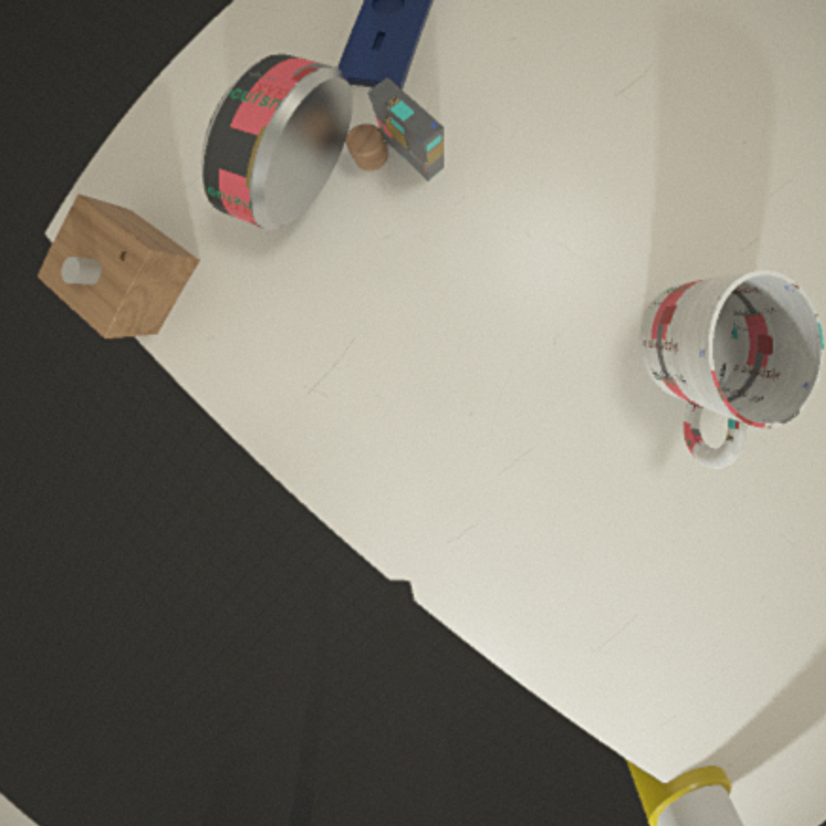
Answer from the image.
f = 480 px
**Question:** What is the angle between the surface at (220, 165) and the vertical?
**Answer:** 52°

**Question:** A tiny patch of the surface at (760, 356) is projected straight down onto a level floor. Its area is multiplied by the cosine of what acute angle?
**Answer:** 89°

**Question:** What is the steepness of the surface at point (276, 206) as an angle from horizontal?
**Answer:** 90°

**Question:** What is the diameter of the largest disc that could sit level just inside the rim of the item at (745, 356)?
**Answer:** 6.6 centimetres

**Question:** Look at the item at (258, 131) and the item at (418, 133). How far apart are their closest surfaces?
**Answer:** 1.5 centimetres

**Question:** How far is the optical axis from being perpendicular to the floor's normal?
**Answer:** 80°

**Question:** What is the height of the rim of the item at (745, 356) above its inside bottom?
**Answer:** 7.4 centimetres

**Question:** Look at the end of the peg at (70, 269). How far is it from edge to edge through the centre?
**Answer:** 1.3 centimetres

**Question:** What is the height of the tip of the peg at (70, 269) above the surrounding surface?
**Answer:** 1.8 centimetres

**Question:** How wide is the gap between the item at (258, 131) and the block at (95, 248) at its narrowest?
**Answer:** 3.6 centimetres

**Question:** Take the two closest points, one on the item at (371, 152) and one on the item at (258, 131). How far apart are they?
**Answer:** 0.5 centimetres

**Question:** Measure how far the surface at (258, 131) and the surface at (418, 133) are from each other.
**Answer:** 6.6 centimetres

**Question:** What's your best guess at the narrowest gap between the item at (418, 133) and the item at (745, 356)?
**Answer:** 13.5 centimetres

